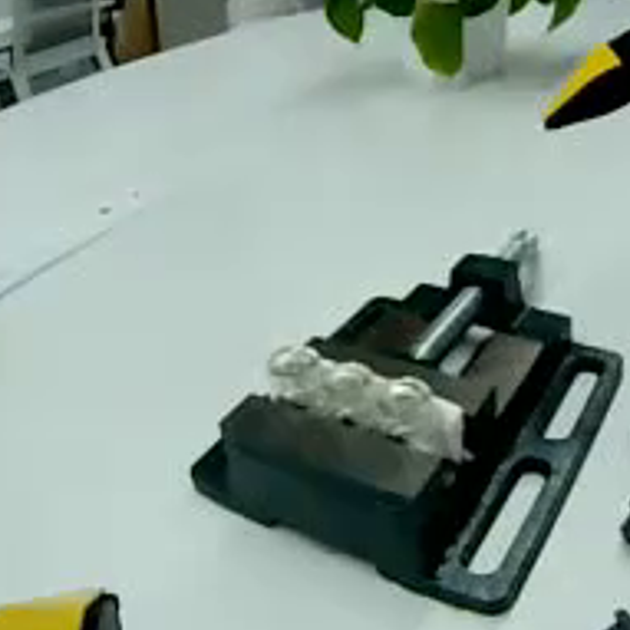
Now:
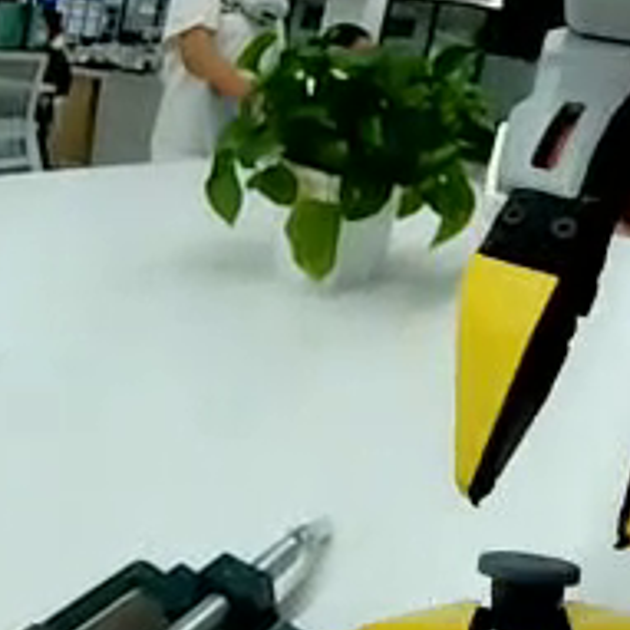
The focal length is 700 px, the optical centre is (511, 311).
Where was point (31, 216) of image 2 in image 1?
[153, 87]
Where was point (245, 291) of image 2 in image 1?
[380, 99]
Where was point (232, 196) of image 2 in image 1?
[353, 16]
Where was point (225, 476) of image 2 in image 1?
[428, 229]
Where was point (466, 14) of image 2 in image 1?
out of view
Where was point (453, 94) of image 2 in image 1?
out of view
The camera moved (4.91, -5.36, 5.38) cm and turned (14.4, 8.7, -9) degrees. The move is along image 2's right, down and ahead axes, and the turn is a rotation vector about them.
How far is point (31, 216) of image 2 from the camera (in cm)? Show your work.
Match in image 1: (153, 87)
Lens distortion: too large to triangulate
Depth by eye ~ 76.1 cm
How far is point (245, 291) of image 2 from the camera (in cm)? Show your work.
Match in image 1: (380, 99)
Lens distortion: too large to triangulate
Depth by eye ~ 69.6 cm
